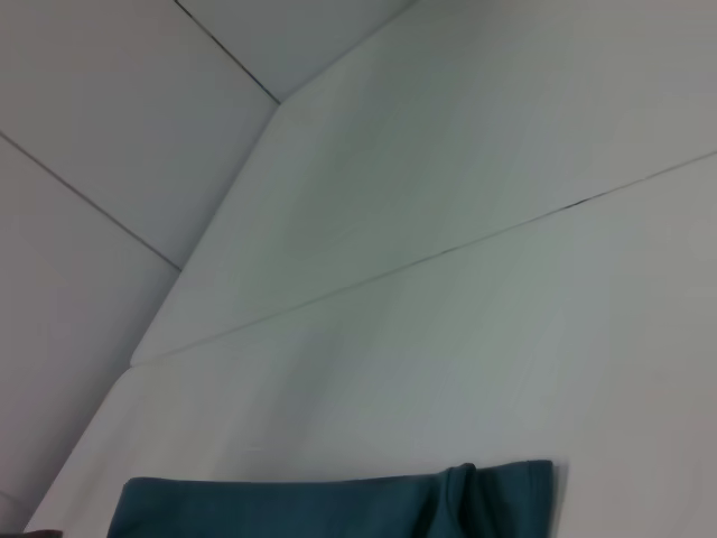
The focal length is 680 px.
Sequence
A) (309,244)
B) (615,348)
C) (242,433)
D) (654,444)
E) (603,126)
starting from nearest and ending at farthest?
1. (654,444)
2. (615,348)
3. (603,126)
4. (242,433)
5. (309,244)

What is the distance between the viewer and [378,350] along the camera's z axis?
1.701 feet

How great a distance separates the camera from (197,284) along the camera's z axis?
0.954 m

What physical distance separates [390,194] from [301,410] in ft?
0.816

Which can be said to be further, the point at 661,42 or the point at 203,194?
the point at 203,194

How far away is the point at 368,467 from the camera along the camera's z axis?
44.0 centimetres

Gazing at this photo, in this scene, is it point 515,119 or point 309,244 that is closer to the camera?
point 515,119

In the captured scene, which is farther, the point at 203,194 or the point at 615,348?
the point at 203,194

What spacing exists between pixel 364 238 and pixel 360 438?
0.809 feet

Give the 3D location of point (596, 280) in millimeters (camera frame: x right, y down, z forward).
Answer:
(136, 5, 401)

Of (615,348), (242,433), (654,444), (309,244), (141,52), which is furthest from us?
(141,52)

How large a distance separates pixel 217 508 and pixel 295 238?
0.373m

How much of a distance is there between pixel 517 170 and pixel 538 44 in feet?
0.628

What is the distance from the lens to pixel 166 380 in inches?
31.56

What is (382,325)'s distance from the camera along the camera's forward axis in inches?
21.18

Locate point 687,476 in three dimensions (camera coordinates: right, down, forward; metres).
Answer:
(0.136, 0.086, 0.290)

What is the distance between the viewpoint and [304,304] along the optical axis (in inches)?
26.22

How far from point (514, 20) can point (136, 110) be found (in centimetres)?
63.1

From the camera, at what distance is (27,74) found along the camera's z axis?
0.982 meters

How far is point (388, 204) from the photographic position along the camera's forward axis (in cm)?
67.2

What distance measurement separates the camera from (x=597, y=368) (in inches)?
14.17

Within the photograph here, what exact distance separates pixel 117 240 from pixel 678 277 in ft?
2.819

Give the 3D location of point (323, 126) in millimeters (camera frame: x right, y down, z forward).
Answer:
(-62, -217, 1005)
